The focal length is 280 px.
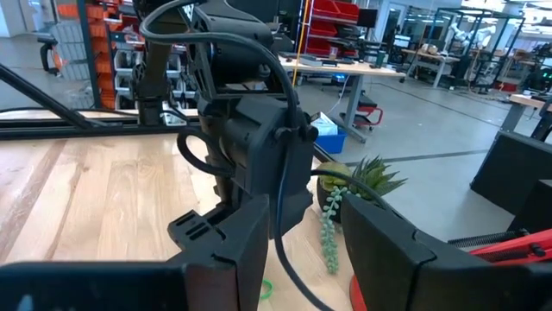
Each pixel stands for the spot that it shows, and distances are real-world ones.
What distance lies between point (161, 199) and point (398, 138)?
313.9 cm

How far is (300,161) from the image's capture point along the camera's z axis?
22.2cm

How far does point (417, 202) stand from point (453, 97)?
408.8 centimetres

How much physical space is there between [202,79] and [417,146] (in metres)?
3.224

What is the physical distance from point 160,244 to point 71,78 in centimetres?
262.7

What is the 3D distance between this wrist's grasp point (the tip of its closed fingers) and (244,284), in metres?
0.048

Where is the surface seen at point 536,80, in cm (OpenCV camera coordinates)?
(439.4, -129.7, 471.0)

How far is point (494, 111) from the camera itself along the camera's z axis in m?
4.727

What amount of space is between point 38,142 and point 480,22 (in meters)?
6.475

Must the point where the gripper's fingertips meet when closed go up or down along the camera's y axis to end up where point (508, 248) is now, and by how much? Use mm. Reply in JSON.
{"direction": "down", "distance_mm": 68}

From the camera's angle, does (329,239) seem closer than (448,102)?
Yes

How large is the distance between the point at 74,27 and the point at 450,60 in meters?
5.868

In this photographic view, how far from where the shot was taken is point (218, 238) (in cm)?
6.9

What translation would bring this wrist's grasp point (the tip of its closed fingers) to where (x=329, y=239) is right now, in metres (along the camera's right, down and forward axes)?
(0.067, 0.103, 0.302)

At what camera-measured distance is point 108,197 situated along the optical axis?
0.452 meters

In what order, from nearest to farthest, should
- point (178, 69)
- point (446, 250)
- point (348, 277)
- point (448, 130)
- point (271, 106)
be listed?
point (446, 250)
point (271, 106)
point (348, 277)
point (178, 69)
point (448, 130)

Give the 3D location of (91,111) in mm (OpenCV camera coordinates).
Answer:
(-497, -124, 742)

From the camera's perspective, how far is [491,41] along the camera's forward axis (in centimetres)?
503.9

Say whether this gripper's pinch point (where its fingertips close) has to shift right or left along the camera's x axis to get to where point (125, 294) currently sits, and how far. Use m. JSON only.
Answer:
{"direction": "left", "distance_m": 0.030}

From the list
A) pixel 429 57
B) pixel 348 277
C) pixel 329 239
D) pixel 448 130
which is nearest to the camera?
pixel 348 277

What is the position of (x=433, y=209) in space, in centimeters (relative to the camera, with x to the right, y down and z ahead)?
(113.7, 38.0, 202.5)

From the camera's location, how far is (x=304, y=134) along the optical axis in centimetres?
20.9

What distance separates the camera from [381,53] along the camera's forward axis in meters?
3.021

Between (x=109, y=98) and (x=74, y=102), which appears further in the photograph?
(x=74, y=102)

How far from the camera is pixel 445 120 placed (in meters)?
4.042

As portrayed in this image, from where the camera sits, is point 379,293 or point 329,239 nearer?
point 379,293

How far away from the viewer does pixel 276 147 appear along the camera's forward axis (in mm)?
201
